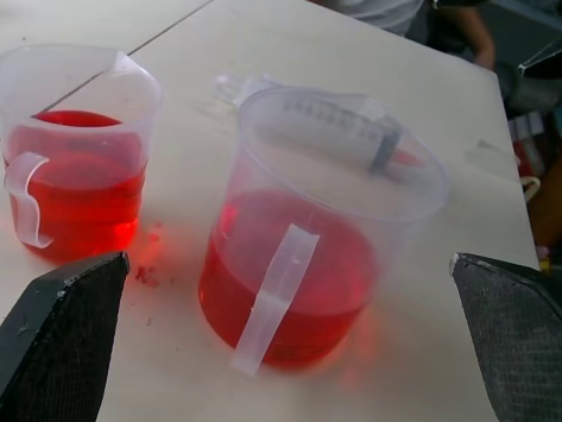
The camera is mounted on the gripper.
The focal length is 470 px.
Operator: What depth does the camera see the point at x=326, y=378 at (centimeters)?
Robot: 22.3 centimeters
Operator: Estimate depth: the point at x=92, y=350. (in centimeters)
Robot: 7.5 centimeters
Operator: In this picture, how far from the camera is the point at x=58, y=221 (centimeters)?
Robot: 20.0 centimeters
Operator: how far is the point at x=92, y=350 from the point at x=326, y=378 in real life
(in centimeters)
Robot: 16.7 centimeters
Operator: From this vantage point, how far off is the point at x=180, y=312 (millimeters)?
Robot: 226 millimeters
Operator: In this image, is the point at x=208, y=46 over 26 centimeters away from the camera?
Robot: yep
